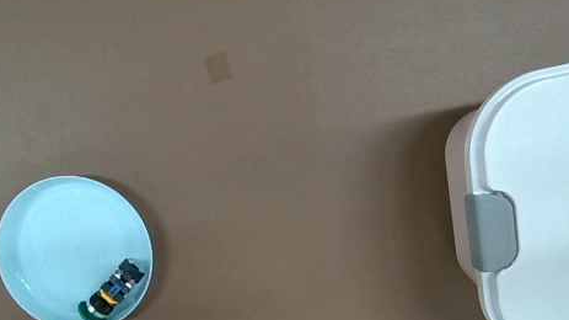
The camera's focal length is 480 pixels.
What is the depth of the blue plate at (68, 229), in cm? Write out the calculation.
Actual span: about 18.7 cm
Opposite edges: (17, 196), (131, 310)
Span in the image = sqrt((131 - 17)^2 + (310 - 196)^2) = 161 px
Depth = focal length * actual span / span in the image = 480 * 18.7 / 161 = 55.8 cm
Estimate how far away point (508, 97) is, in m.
0.369
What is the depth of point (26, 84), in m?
0.538
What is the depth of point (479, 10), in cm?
50.0
